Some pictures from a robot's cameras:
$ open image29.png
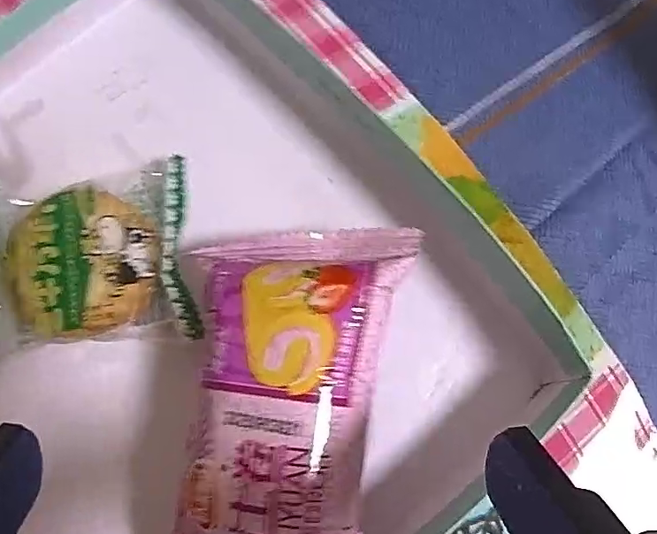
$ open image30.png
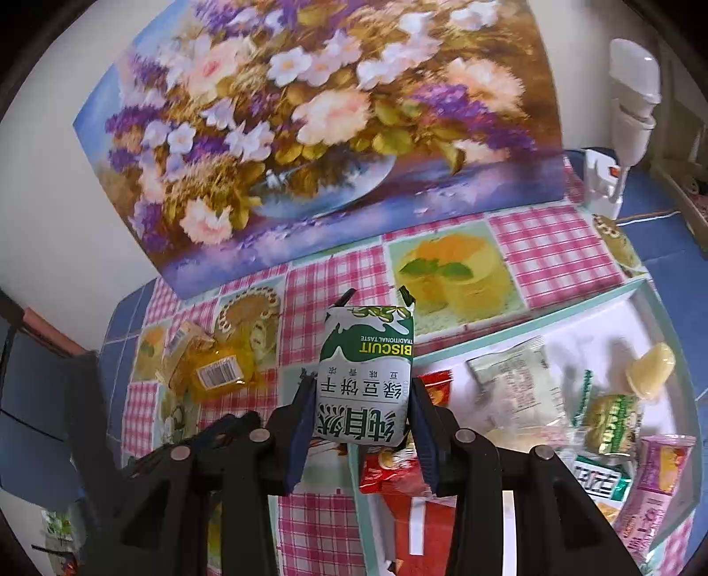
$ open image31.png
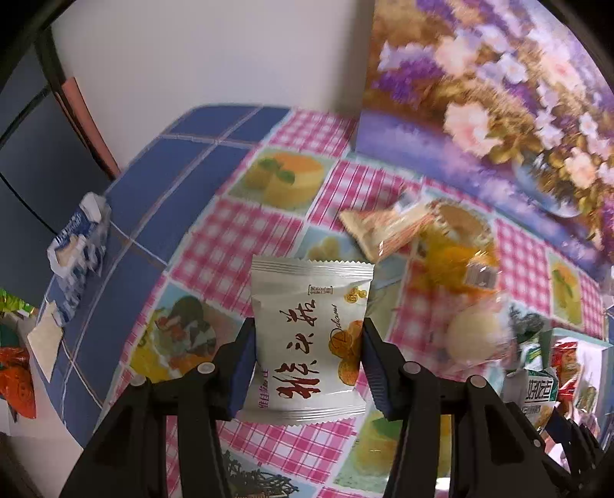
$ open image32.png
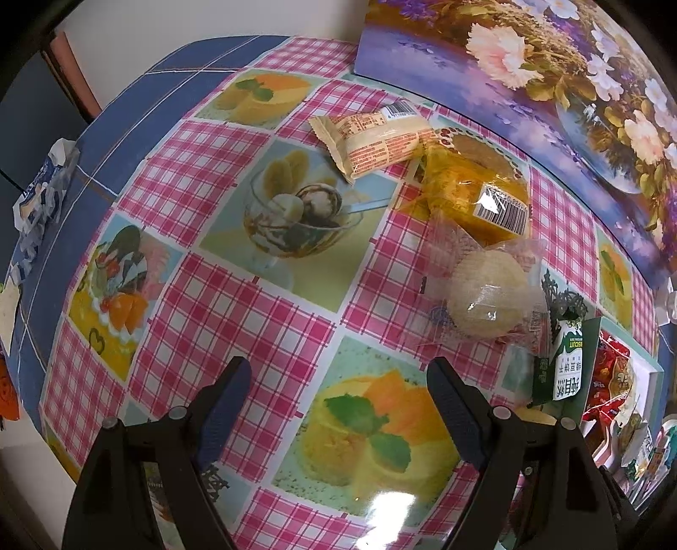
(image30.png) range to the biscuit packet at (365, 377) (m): 0.110
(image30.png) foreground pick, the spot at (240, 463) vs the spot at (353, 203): spot at (240, 463)
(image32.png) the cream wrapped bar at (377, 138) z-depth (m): 0.160
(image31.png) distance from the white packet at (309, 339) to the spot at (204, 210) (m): 0.247
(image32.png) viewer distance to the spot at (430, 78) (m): 0.200
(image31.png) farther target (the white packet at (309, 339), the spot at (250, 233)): spot at (250, 233)
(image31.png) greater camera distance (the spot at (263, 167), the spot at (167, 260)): spot at (263, 167)
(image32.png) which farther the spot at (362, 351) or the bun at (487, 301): spot at (362, 351)
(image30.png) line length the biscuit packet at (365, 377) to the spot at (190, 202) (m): 0.316
